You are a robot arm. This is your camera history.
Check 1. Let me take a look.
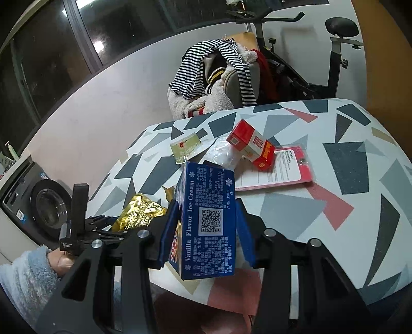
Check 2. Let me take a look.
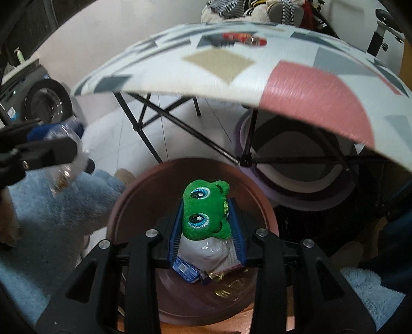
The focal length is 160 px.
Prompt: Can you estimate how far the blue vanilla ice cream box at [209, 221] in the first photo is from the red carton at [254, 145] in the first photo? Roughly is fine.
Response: 189 mm

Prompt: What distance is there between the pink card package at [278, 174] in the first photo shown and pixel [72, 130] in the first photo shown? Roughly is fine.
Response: 1339 mm

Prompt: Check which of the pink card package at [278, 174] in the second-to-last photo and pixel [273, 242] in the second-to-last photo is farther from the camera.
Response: The pink card package at [278, 174] in the second-to-last photo

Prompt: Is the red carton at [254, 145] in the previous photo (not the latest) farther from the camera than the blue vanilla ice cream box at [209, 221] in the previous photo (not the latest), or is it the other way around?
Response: The red carton

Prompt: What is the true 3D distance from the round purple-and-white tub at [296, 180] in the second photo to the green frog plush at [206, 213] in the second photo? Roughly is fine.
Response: 317 mm

